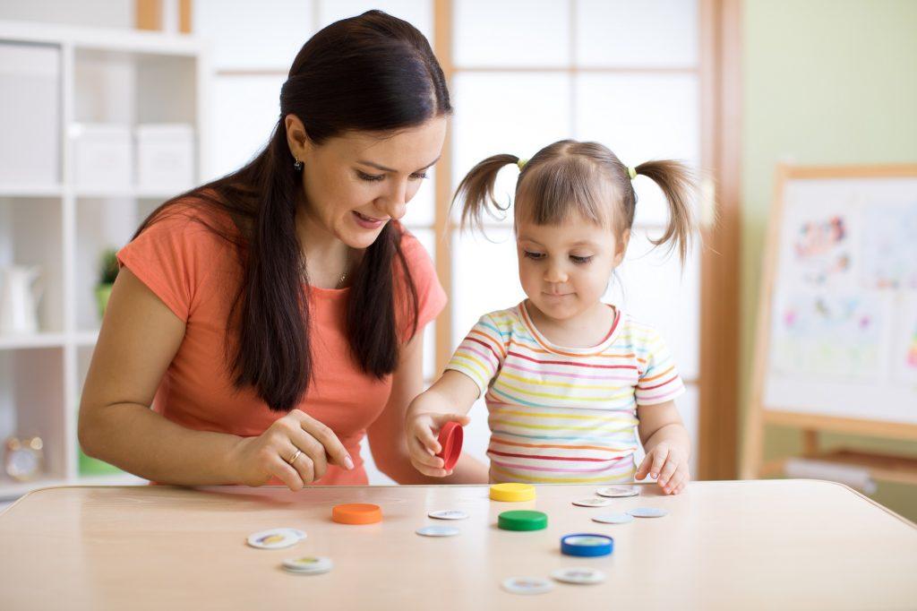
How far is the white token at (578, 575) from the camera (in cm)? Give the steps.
Endpoints: (551, 576), (604, 576)
True span ≈ 4.7 cm
Span in pixels = 604 - 551 = 53 px
Focal length ≈ 950 px
Distance = focal length * true span / span in pixels = 950 * 4.7 / 53 = 84.2 cm
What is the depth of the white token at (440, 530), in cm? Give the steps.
Endpoints: (416, 530), (459, 532)
True span ≈ 4.4 cm
Span in pixels = sqrt((459 - 416)^2 + (532 - 530)^2) = 43 px
Distance = focal length * true span / span in pixels = 950 * 4.4 / 43 = 97.2 cm
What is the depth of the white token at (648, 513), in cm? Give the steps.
Endpoints: (628, 512), (666, 513)
True span ≈ 4.2 cm
Span in pixels = sqrt((666 - 628)^2 + (513 - 512)^2) = 38 px
Distance = focal length * true span / span in pixels = 950 * 4.2 / 38 = 105.0 cm
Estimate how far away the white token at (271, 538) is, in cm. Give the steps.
Endpoints: (245, 541), (304, 536)
True span ≈ 5.8 cm
Span in pixels = sqrt((304 - 245)^2 + (541 - 536)^2) = 59 px
Distance = focal length * true span / span in pixels = 950 * 5.8 / 59 = 93.4 cm
